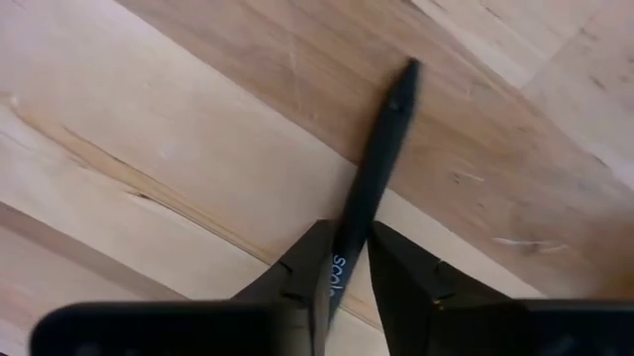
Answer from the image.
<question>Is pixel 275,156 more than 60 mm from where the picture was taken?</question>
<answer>Yes</answer>
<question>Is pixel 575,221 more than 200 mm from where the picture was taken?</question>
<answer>No</answer>
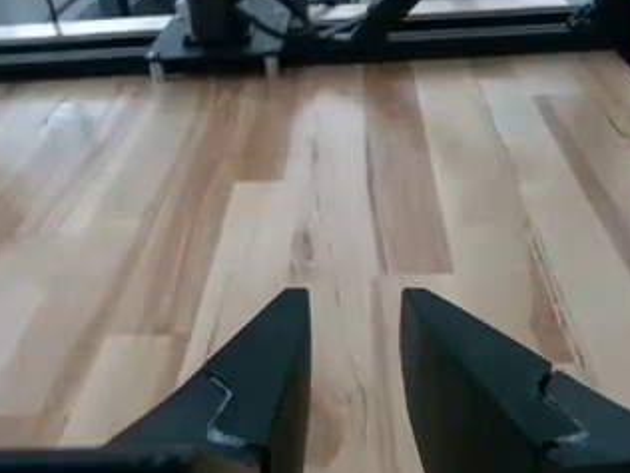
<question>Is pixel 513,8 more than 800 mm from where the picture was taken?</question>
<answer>No</answer>
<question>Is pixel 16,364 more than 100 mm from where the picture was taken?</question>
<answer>Yes</answer>
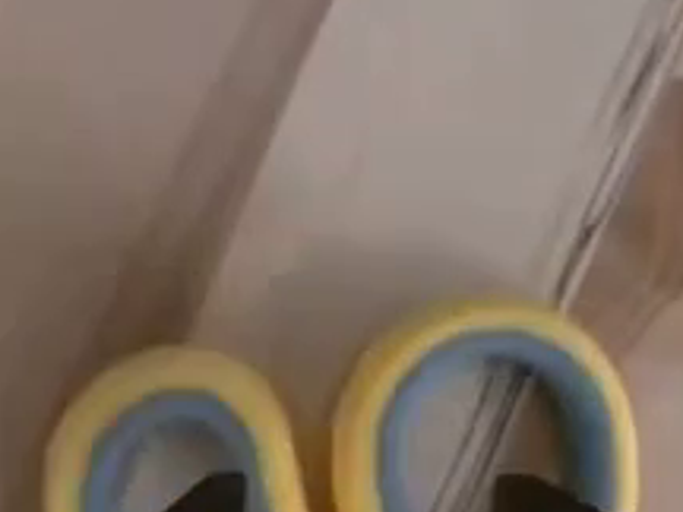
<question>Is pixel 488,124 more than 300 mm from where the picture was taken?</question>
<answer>No</answer>
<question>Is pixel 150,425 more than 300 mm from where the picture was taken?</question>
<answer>No</answer>
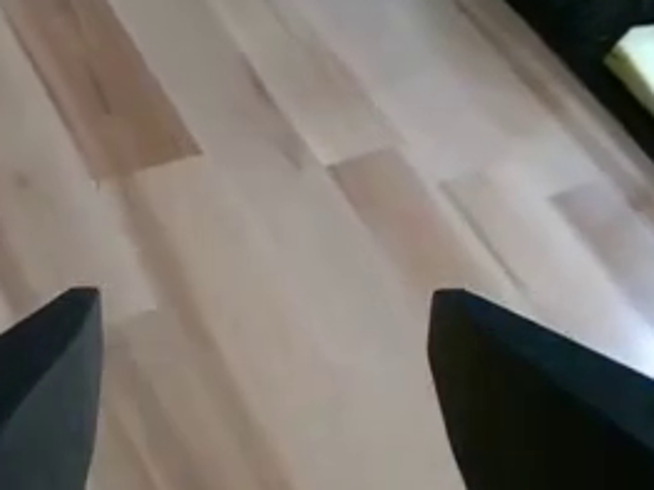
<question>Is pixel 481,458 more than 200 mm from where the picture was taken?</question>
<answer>No</answer>
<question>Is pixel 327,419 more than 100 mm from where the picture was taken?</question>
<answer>Yes</answer>
